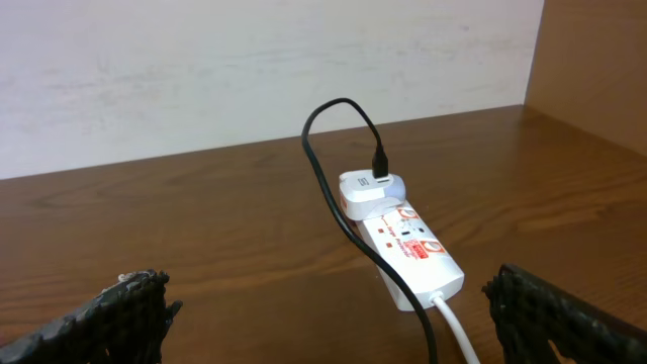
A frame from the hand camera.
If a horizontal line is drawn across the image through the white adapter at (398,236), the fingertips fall below it.
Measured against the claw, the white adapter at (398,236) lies right.
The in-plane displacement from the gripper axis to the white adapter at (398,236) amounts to 76 millimeters right and 114 millimeters down.
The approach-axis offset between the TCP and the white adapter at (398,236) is 202 millimeters.
